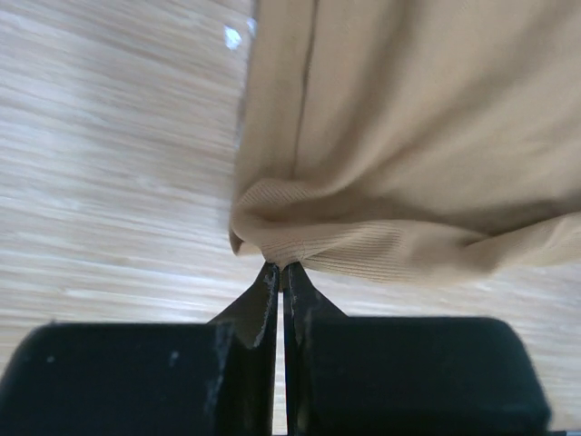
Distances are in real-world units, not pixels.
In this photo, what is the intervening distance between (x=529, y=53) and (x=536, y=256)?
0.445 ft

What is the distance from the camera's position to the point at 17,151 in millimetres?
149

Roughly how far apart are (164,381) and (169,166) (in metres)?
0.15

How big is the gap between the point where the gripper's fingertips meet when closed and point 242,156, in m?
0.06

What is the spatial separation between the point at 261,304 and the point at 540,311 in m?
0.29

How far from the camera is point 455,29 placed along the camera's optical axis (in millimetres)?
165

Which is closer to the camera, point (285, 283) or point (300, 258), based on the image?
point (285, 283)

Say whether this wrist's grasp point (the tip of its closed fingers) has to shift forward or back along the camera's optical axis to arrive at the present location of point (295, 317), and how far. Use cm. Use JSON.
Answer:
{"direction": "back", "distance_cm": 6.7}

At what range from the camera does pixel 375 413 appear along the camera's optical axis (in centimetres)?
2.9

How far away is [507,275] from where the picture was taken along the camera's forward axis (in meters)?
0.26

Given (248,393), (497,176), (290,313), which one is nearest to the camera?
(248,393)

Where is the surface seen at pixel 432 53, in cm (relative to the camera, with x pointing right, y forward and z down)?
(6.6, 16.5, -7.8)

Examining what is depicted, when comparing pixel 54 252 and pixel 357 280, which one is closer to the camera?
pixel 54 252

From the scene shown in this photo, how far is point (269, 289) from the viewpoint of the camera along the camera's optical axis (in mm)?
103

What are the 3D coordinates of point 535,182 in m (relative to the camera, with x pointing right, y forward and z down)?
(0.150, 0.217, -0.023)

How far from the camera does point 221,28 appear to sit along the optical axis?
0.15m

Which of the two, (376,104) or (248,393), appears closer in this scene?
(248,393)

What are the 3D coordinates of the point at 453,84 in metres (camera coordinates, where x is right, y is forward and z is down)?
(0.082, 0.178, -0.068)

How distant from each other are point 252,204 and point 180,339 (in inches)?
5.67

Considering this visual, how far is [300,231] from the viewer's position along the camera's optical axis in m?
0.17

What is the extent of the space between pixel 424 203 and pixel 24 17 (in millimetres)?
201

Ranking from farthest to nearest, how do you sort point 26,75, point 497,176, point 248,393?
point 497,176 > point 26,75 > point 248,393

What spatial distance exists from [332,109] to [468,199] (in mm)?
104

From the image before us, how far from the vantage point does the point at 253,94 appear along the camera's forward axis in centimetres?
16.0

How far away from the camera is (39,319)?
186 millimetres

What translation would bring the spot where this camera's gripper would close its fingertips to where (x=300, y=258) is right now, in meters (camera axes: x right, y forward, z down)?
(0.007, 0.001, -0.002)

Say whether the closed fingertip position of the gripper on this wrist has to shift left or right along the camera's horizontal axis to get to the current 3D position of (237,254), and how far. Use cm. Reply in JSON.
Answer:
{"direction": "left", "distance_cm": 2.6}
